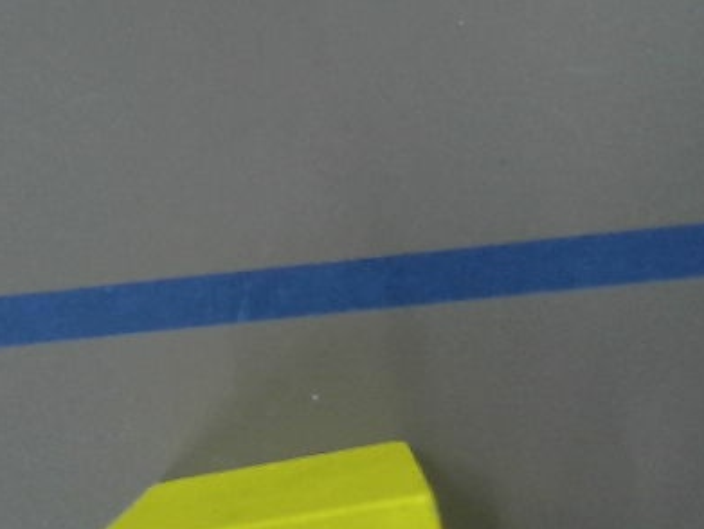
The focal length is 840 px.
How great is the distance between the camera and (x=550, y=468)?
164mm

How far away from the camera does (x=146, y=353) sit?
164mm

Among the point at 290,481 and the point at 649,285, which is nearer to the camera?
the point at 290,481

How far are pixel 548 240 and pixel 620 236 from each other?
1.4 cm

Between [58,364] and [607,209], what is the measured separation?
112 millimetres

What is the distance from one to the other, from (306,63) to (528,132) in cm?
4.6

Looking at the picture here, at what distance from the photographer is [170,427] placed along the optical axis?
6.44 inches

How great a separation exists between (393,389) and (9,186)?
87mm

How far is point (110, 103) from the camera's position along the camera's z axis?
0.166 metres

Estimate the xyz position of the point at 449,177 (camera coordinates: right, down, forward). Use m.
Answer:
(0.019, -0.017, 0.166)

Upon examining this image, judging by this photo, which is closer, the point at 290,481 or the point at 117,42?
the point at 290,481

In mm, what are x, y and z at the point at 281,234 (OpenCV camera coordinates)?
(-14, -6, 165)

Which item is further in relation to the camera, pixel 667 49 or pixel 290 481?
pixel 667 49

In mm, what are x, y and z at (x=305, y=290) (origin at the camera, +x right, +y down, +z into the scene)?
(-9, 5, 165)

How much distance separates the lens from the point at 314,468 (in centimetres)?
15.2

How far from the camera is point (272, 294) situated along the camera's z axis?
165mm

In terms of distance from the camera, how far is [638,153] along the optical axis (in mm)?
166

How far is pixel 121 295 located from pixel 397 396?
0.058 metres

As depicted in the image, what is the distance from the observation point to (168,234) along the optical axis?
165 mm

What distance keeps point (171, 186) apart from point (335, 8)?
0.161 ft

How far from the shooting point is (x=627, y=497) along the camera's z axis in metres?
0.163
